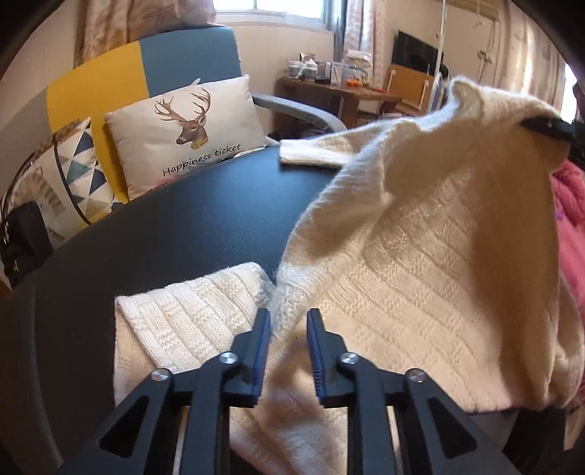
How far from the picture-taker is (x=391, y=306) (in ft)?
0.486

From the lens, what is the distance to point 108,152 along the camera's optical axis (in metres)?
0.496

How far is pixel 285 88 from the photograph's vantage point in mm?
1054

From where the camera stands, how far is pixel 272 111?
1.144 meters

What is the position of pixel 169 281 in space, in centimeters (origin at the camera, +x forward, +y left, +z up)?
(19.4, 11.3, -2.5)

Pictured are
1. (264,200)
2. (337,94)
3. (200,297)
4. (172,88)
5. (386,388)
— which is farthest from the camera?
(337,94)

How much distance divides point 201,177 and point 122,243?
0.150 m

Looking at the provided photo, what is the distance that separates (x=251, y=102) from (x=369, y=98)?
56.7cm

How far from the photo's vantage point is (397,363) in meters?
0.123

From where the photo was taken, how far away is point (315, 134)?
110.7 centimetres

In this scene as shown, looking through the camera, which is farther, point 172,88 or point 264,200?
point 172,88

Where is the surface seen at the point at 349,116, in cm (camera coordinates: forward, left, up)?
(87.0, -28.5, 64.5)

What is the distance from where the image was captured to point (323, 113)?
57.2 centimetres

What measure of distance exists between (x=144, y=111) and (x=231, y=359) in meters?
0.723

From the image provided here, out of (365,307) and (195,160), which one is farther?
(195,160)

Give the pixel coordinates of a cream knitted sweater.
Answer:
(421, 274)

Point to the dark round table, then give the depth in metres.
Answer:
(183, 238), 0.228 metres

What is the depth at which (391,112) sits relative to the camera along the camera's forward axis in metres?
1.030

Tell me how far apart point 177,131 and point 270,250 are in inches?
22.32
